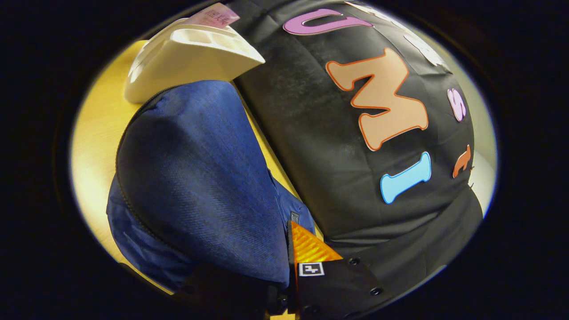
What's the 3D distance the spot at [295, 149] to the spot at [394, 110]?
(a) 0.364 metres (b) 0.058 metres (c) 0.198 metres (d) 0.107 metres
(a)
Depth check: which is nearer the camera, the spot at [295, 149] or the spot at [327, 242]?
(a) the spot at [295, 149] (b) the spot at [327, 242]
(a)
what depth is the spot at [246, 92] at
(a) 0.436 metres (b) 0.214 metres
(a)
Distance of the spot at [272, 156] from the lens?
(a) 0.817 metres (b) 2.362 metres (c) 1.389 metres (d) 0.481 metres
(d)
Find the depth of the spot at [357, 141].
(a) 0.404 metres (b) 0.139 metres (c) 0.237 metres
(a)
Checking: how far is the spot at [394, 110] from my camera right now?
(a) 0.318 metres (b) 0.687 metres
(a)
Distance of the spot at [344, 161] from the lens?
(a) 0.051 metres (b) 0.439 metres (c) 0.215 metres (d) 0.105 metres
(b)
